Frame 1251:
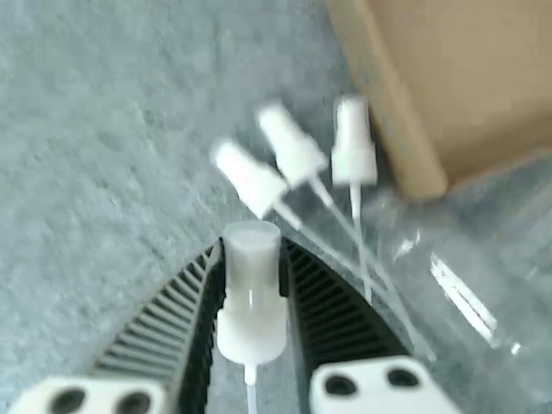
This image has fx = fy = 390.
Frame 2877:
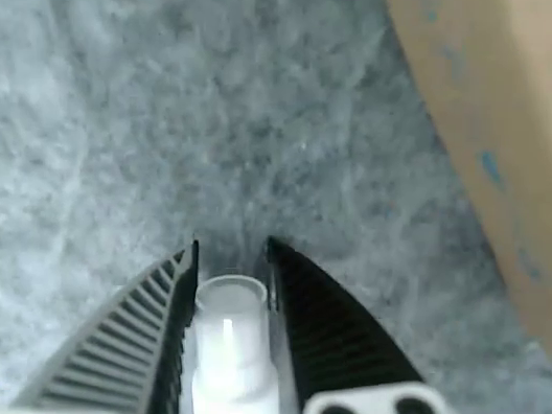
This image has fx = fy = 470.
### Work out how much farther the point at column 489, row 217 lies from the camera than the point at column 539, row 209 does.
3.1cm

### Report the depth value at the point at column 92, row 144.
11.6cm

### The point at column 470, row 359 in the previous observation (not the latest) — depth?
19.8cm

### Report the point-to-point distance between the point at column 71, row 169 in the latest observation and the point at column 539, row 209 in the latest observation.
10.3cm

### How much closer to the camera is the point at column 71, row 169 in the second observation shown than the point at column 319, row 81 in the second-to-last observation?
9.0cm

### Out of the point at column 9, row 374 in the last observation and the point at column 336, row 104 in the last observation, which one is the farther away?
The point at column 9, row 374 in the last observation

